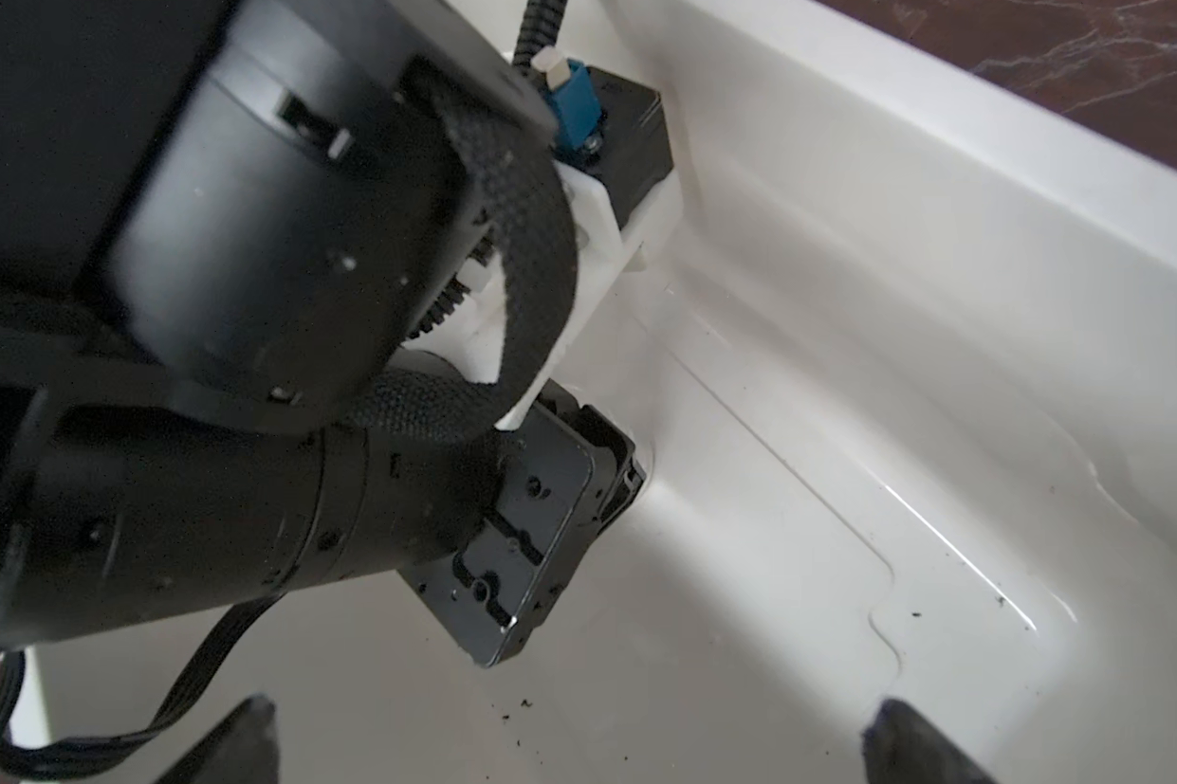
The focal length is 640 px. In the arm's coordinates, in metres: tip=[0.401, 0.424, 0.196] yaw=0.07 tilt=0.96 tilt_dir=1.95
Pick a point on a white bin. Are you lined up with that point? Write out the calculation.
White bin: pixel (1071, 454)
Where the gripper would land if it went straight down: (747, 691)
Error right in the picture ≈ 0.098 m
Error up in the picture ≈ 0.051 m
Picture right, in the arm's axes = (cos(yaw), sin(yaw)) = (cos(0.07), sin(0.07)) = (0.998, 0.070)
Picture up, in the arm's axes = (-sin(yaw), cos(yaw)) = (-0.070, 0.998)
Move = error right · picture right + error up · picture up = 0.098 · (0.998, 0.070) + 0.051 · (-0.070, 0.998) = (0.094, 0.058) m
Target = tip + move = (0.401, 0.424) + (0.094, 0.058) = (0.495, 0.482) m
Distance to move = √(0.094² + 0.058²) = 0.110 m
Lined up (within 0.02 m)? 0.110 ≥ 0.02, so no
